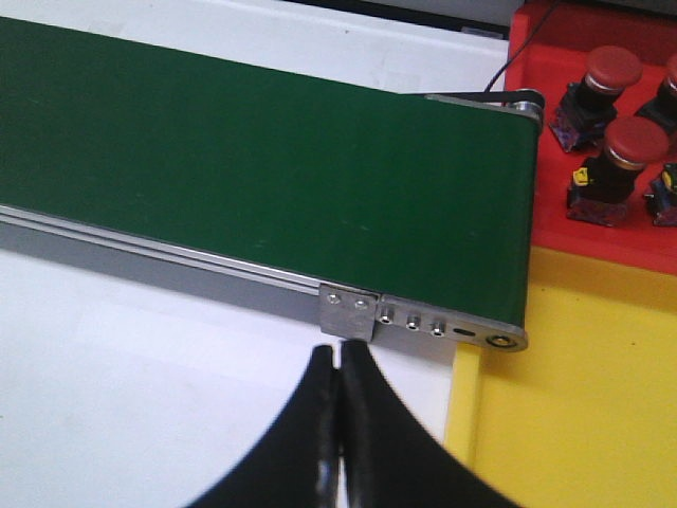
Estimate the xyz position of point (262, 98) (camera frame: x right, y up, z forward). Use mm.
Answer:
(-48, 96, 351)

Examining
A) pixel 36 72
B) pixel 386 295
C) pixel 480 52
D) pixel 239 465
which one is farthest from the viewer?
pixel 480 52

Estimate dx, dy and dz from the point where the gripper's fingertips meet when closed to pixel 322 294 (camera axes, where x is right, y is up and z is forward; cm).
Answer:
(-1.0, 0.2, 17.6)

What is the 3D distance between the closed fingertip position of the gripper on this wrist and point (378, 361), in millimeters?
224

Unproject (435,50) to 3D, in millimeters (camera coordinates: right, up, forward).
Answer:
(92, 175, 479)

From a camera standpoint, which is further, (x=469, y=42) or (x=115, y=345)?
(x=469, y=42)

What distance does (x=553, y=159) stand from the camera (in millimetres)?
418

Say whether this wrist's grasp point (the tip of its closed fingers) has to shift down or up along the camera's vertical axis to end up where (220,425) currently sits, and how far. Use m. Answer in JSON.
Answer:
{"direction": "down", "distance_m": 0.078}

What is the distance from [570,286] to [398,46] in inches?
10.43

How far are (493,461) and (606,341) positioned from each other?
0.111 m

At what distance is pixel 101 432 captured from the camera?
311 mm

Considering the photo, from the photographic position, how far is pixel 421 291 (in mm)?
282

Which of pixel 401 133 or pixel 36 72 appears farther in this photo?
pixel 36 72

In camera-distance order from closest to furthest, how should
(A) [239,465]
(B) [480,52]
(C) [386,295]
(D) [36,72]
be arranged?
(A) [239,465] < (C) [386,295] < (D) [36,72] < (B) [480,52]

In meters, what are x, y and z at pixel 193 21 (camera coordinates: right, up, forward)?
(-0.133, 0.207, 0.493)

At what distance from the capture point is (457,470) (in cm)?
6.8

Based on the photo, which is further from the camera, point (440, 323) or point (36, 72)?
point (36, 72)

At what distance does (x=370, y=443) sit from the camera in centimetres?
7.5

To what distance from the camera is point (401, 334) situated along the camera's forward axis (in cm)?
34.4

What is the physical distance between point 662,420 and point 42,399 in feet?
1.227

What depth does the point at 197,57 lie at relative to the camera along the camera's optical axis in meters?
0.369

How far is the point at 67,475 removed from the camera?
29.9 cm

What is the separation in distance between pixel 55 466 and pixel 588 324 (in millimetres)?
338

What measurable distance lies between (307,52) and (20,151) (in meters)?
0.254

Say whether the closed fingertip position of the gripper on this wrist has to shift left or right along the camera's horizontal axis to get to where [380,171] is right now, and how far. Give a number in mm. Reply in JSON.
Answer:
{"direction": "right", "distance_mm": 25}

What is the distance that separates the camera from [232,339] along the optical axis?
0.341m

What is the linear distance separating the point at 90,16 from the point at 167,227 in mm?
312
